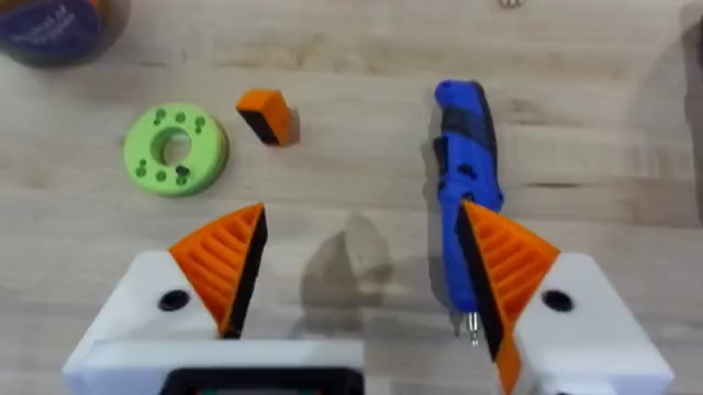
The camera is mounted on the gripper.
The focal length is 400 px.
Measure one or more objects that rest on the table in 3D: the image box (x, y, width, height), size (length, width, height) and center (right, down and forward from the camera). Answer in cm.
- orange and black block: [236, 89, 56, 57], [3.4, 2.4, 8.7], [-6.9, -6.6, 34.1] cm
- green plastic ring: [123, 103, 105, 93], [9.0, 8.4, 2.2], [-15.8, -4.2, 37.3] cm

